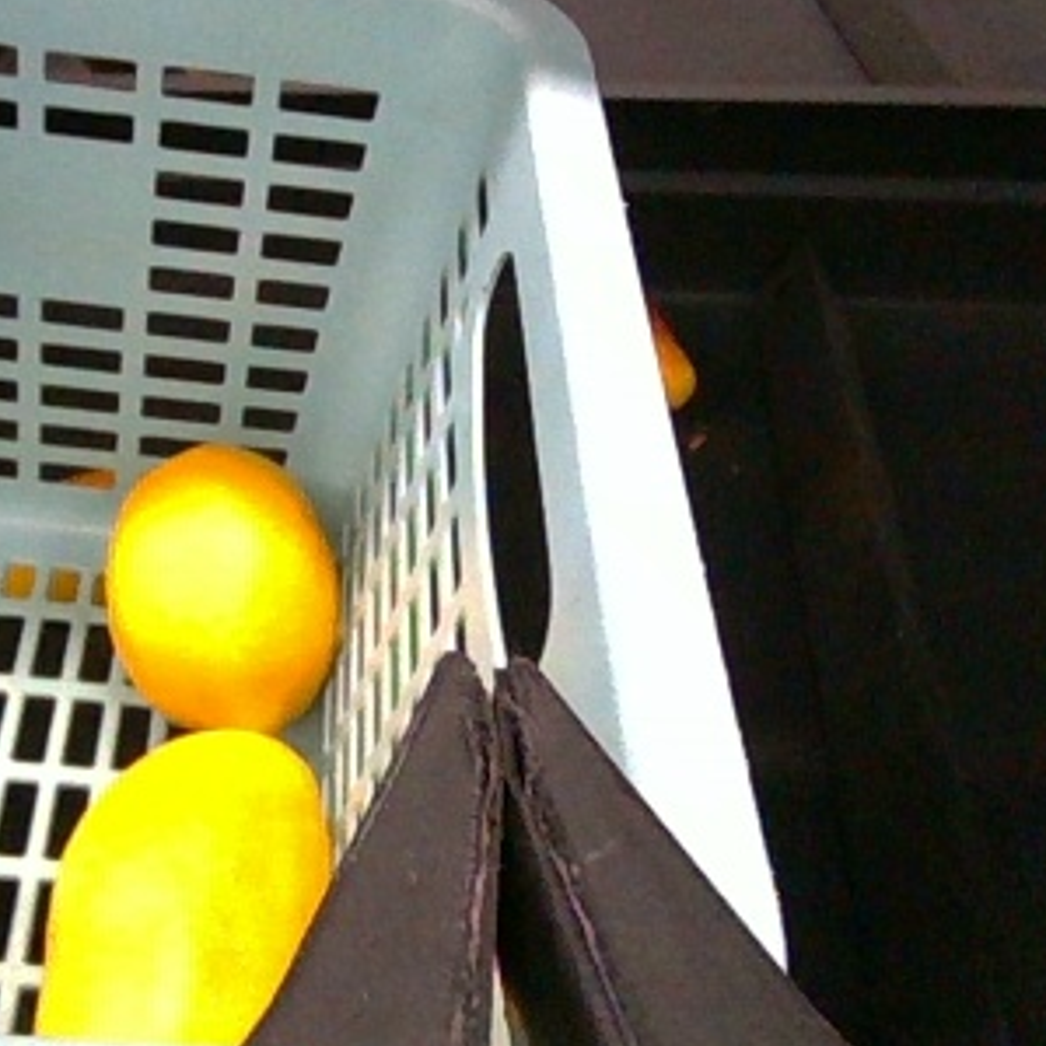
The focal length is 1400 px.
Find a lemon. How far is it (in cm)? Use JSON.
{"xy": [222, 582], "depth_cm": 36.7}
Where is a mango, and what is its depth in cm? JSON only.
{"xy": [176, 886], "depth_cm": 30.7}
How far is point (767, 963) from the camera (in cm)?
7.0
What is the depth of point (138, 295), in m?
0.386
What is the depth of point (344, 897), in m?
0.074
